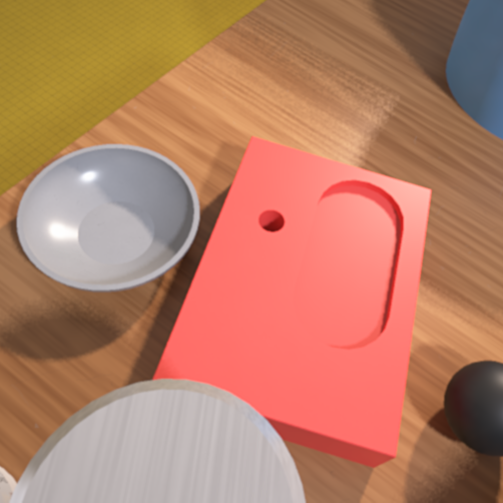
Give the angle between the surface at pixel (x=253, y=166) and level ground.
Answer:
0 degrees
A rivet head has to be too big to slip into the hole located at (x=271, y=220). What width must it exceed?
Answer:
1.4 centimetres
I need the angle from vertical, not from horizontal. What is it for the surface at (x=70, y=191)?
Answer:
54 degrees
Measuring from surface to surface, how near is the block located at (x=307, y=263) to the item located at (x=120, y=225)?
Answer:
0.9 centimetres
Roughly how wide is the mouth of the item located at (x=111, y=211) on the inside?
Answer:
8.4 centimetres
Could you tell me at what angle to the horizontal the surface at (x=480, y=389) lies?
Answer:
38 degrees
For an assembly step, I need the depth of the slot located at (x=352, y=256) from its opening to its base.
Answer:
0.5 centimetres
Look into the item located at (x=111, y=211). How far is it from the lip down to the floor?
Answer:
2.0 centimetres
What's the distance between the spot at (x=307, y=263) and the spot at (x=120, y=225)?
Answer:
10.6 centimetres
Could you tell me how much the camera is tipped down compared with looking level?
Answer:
60 degrees
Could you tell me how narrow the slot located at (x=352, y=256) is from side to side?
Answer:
4.8 centimetres
